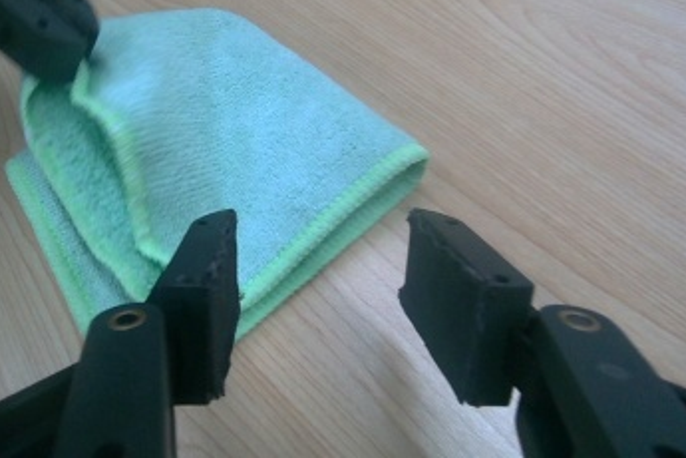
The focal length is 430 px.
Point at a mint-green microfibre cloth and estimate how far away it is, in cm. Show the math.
Location: (199, 124)
Opposite edges: (56, 274), (307, 62)
Apparent size = sqrt((307 - 56)^2 + (274 - 62)^2) = 329 px
Real size ≈ 13.3 cm
Distance from the camera = focal length * real size / apparent size = 430 * 13.3 / 329 = 17.4 cm
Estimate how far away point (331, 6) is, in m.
0.233
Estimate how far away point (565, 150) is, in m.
0.164
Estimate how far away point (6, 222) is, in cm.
19.3
